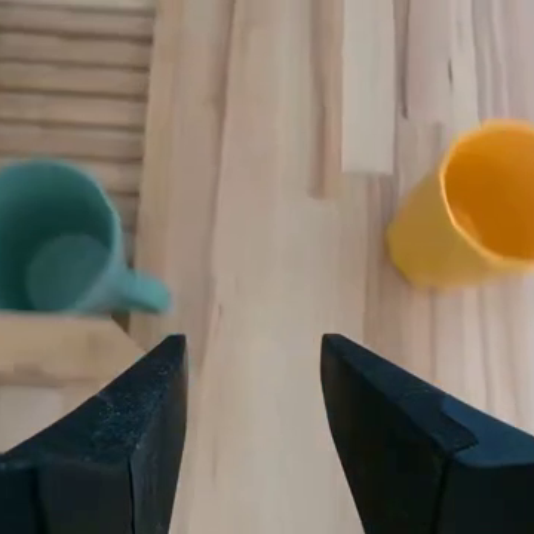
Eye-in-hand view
With the gripper camera view in mind, would the handle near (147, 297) be narrower than 6 cm? Write 1 for yes and 0 for no.
Answer: 1
Does the yellow-rimmed mug near (496, 217) appear to the left or to the right of the green mug near (31, 249) in the frame?
Answer: right
Taking the handle as the reference point, is the yellow-rimmed mug near (496, 217) to the right or to the left in the picture?
Answer: right
